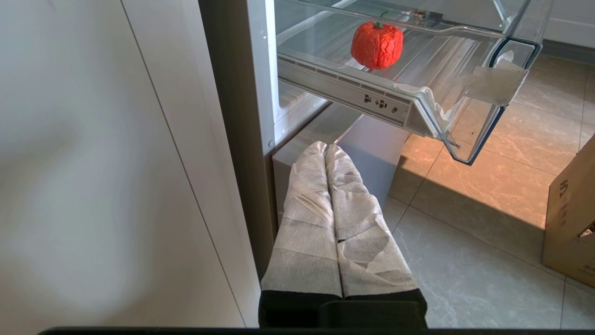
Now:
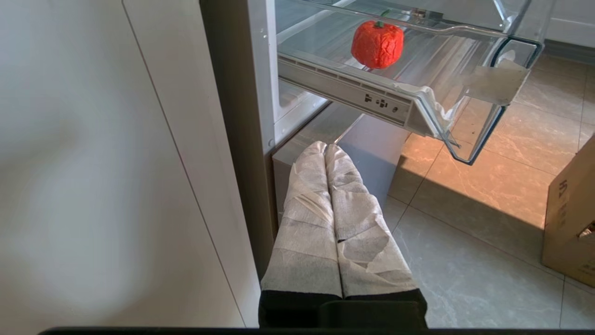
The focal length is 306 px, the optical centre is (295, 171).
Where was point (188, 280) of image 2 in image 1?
[189, 280]
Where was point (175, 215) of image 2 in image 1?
[175, 216]
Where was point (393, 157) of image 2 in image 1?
[394, 158]
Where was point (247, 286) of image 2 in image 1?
[247, 285]
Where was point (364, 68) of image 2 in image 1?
[364, 68]
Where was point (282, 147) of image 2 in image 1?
[282, 148]
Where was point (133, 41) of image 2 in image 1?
[133, 42]
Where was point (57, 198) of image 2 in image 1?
[58, 199]
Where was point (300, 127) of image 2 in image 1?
[299, 128]
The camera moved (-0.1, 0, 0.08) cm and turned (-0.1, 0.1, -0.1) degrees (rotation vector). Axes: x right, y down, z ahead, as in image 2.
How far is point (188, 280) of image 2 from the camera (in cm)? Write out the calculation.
Same point in image 1: (189, 280)
Lens distortion: small
Corrected for the turn = (189, 280) rotated by (0.1, -0.1, 0.1) degrees = (188, 279)
Shift in y = 279 − 280 = -1 px, too small to triangulate
Depth by eye ≈ 44.0 cm
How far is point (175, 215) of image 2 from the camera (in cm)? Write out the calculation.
Same point in image 1: (175, 216)
Lens distortion: small
Corrected for the turn = (175, 216) rotated by (0.1, -0.1, 0.1) degrees = (174, 215)
Shift in x = 174 − 175 = -1 px, too small to triangulate
Depth by eye ≈ 35.7 cm
